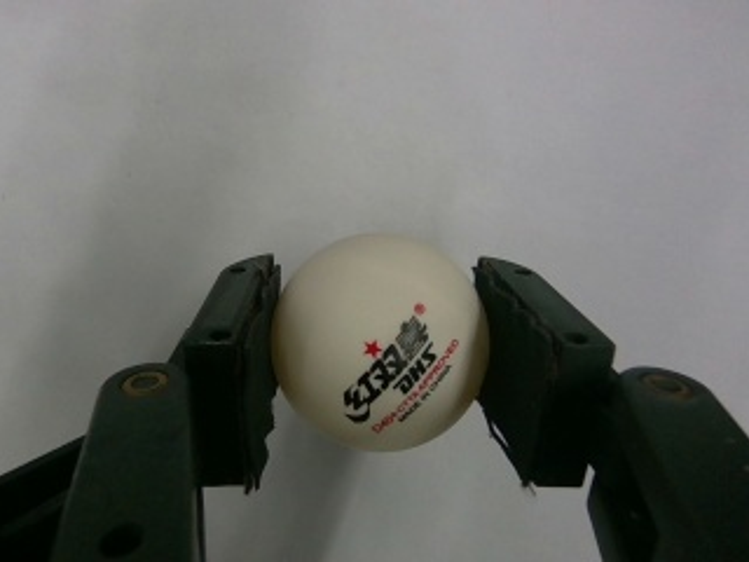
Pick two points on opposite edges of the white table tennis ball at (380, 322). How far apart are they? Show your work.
True size ≈ 3.1 cm
Opposite edges: (380, 235), (380, 448)
Size in the image = 448 − 235 = 213 px
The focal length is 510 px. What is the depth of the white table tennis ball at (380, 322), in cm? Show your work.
Depth = focal length × true size ÷ size in the image = 510 × 3.1 ÷ 213 = 7.4 cm
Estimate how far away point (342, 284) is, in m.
0.072
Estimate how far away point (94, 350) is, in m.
0.139
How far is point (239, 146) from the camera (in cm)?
14.2
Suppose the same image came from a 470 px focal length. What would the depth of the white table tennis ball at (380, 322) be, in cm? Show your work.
Depth = focal length × true size ÷ size in the image = 470 × 3.1 ÷ 213 = 6.8 cm
